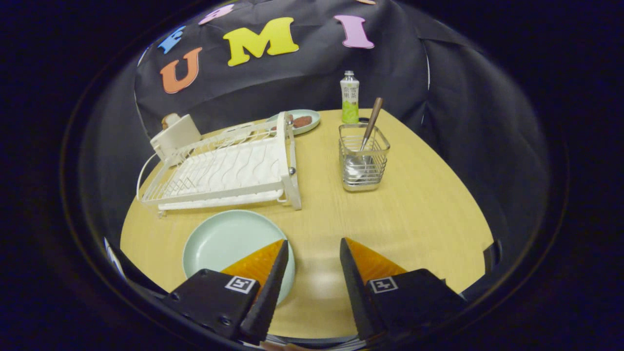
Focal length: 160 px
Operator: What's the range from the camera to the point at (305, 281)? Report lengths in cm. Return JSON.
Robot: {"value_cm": 16}
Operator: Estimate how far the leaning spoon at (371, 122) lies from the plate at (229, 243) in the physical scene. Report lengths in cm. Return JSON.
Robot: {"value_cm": 35}
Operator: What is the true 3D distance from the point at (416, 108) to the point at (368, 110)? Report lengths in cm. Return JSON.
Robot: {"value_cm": 32}
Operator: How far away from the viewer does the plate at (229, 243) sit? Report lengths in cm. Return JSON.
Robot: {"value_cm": 21}
